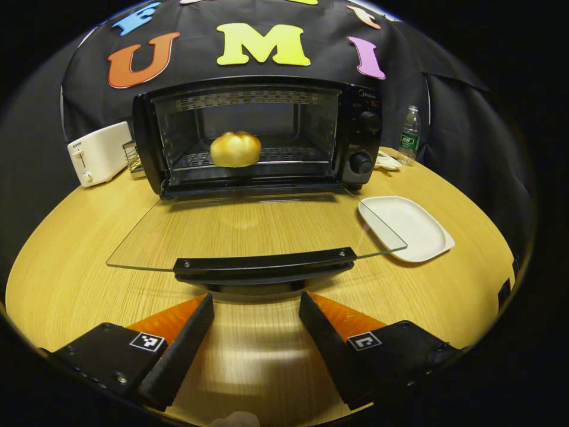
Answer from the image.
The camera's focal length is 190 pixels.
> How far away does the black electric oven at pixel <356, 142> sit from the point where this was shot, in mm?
Around 225 millimeters.
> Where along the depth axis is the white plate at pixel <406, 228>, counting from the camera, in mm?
Around 222 millimeters.
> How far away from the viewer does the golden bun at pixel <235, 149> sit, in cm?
Around 20.4 centimeters.
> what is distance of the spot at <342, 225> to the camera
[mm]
Around 225 millimeters.
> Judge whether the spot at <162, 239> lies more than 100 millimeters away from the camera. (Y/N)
Y.
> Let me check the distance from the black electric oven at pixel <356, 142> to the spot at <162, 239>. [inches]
Around 11.1 inches.
